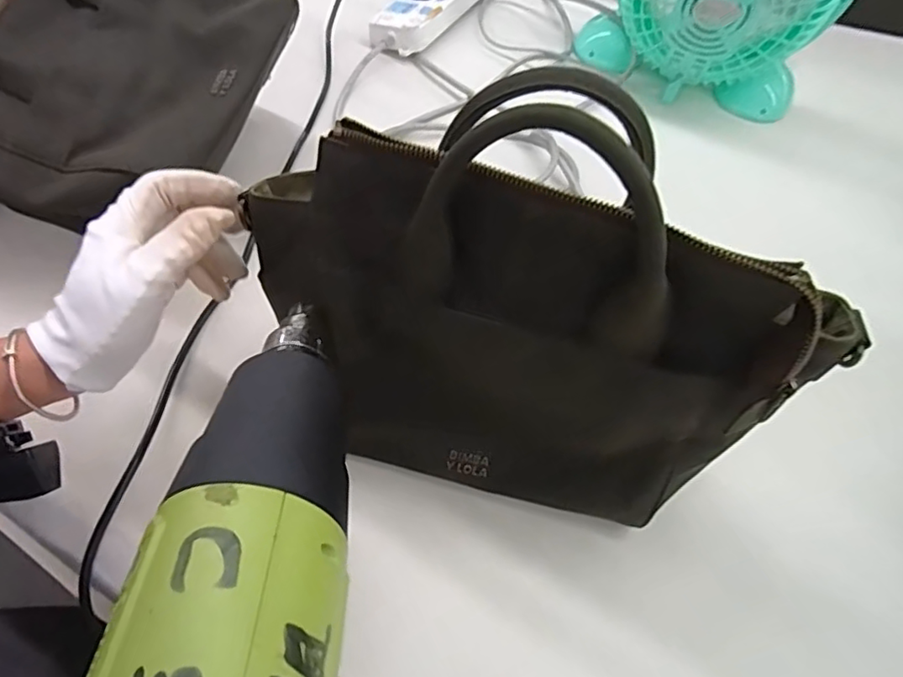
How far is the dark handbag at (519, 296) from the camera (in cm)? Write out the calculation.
Opposite edges: (341, 121), (647, 522)
True size ≈ 27.2 cm
Size in the image = sqrt((647 - 341)^2 + (522 - 121)^2) = 504 px
Focal length ≈ 590 px
Depth = focal length * true size / size in the image = 590 * 27.2 / 504 = 31.8 cm
